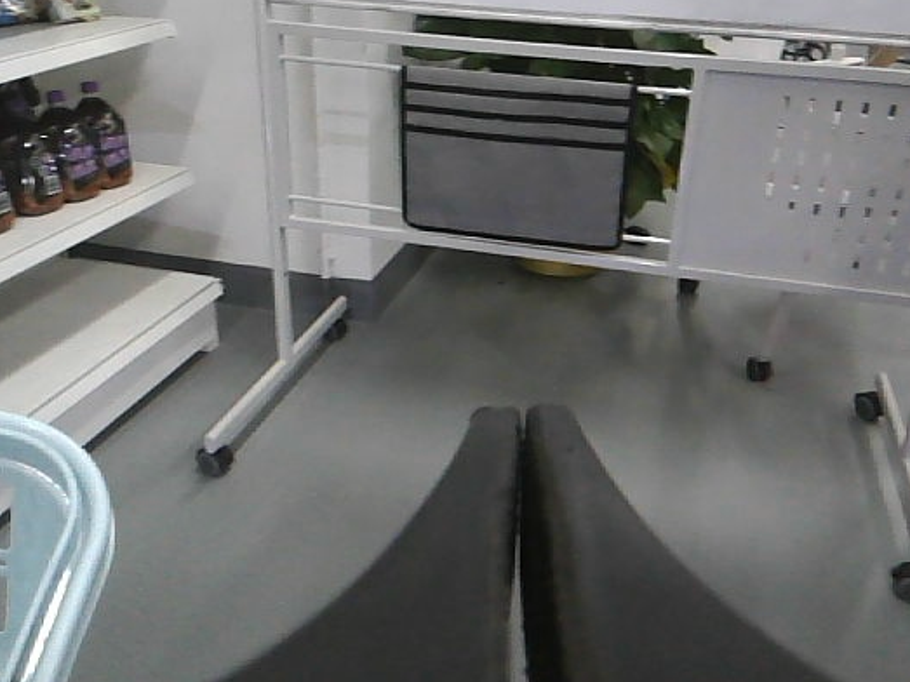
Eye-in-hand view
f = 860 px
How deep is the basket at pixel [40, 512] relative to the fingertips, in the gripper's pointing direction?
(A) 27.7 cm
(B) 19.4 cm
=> (B) 19.4 cm
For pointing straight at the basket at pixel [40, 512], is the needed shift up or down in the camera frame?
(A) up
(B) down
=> (B) down
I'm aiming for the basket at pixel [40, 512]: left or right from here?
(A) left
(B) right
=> (A) left
